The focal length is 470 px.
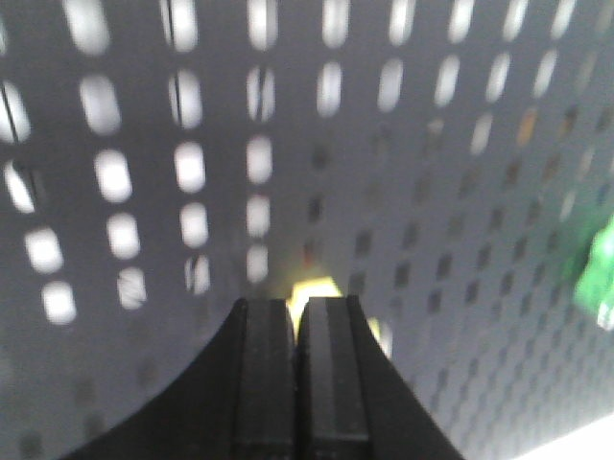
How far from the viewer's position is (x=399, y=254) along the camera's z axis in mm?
155

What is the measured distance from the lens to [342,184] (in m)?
0.14

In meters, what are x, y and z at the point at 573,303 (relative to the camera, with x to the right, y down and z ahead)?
(0.124, 0.042, 0.214)

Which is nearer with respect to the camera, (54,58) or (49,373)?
(54,58)

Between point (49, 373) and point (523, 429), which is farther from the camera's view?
point (523, 429)

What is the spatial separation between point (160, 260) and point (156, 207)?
16mm

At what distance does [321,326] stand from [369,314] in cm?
7.3

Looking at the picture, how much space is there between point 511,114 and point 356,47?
0.194ft

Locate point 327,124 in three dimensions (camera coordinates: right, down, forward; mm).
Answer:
(8, -23, 126)

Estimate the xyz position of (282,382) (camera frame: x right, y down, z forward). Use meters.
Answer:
(-0.002, 0.028, 0.077)

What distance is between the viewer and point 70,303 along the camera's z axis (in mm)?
122

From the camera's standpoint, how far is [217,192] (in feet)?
0.41

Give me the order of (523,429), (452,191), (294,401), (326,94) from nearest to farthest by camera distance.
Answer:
(294,401) < (326,94) < (452,191) < (523,429)

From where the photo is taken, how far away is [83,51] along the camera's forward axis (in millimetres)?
101

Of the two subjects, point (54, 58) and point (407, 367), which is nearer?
point (54, 58)

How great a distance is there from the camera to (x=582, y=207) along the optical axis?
0.584 ft

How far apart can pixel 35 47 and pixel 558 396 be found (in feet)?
0.95

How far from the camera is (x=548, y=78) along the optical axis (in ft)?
0.47

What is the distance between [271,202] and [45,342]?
0.07 m

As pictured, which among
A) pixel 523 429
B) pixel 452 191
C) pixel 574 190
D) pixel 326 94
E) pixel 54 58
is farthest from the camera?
pixel 523 429

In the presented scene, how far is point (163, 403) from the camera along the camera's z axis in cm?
6.9

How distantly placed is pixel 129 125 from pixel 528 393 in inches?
9.27

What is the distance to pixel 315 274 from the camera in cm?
14.5
